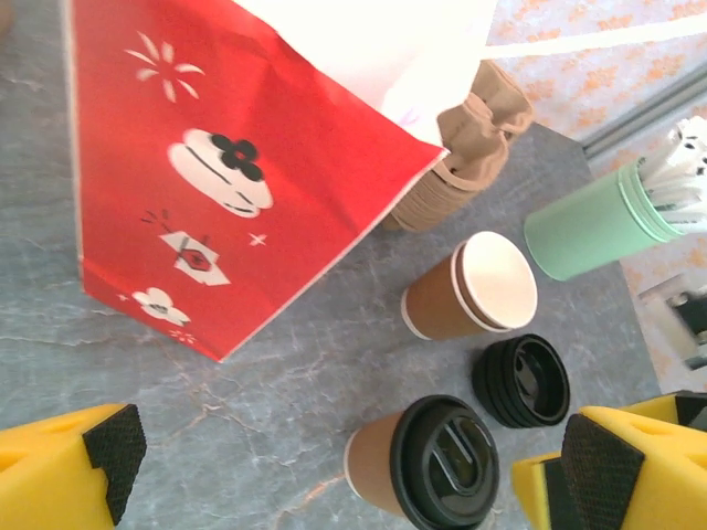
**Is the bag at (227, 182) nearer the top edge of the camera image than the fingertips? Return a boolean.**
true

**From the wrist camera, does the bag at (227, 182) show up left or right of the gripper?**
left

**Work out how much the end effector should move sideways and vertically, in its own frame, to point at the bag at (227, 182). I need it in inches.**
left: 1.8 inches / up: 1.2 inches

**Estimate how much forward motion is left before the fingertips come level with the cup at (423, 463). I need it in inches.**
4.6 inches

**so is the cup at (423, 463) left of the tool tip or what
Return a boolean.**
false

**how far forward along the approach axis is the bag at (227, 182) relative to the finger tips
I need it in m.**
0.086 meters

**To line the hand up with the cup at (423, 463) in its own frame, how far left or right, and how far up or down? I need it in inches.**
right: 1.7 inches / down: 6.0 inches

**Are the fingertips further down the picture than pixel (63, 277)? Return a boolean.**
true

